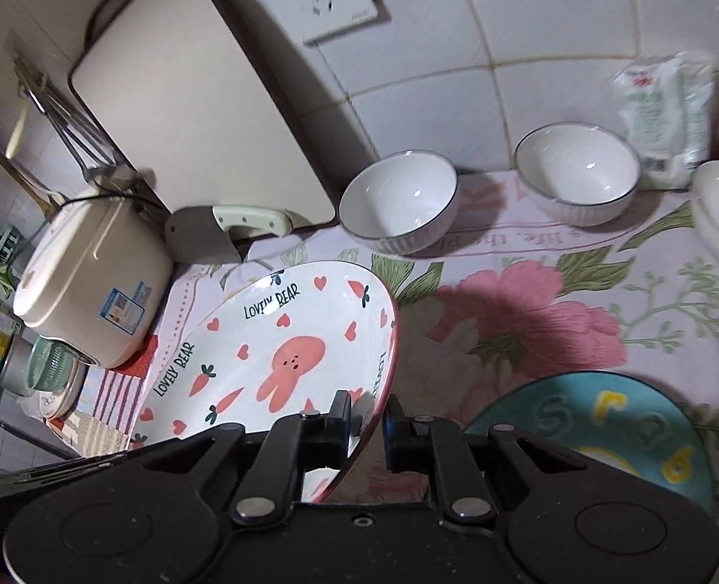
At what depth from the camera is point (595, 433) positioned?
7.54 inches

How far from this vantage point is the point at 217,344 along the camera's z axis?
0.24 metres

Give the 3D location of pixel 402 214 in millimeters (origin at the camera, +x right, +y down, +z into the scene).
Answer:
(46, -83, 381)

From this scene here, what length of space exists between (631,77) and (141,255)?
2.087ft

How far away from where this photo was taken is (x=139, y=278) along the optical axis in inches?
18.76

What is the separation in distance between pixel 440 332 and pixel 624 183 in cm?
22.2

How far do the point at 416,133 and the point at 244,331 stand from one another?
0.27m

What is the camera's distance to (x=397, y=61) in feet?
0.97

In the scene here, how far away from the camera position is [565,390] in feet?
0.67

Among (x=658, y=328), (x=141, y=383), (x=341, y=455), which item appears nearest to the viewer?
(x=341, y=455)

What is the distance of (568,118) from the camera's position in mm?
295

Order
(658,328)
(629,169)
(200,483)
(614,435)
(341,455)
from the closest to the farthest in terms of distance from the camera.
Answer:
(200,483)
(341,455)
(614,435)
(658,328)
(629,169)

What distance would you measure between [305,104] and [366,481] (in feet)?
1.22

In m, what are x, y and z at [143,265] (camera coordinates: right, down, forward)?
(-0.328, -0.046, 0.486)

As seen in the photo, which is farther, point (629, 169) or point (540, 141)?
point (540, 141)

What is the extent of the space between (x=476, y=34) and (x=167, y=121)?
0.34 meters

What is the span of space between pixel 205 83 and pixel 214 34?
0.06 meters

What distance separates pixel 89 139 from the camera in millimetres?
393

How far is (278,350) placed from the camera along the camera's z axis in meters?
0.22

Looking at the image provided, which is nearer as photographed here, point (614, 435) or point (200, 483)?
point (200, 483)

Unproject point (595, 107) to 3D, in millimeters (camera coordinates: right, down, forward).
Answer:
(230, -187, 271)

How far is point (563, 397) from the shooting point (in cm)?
20.4
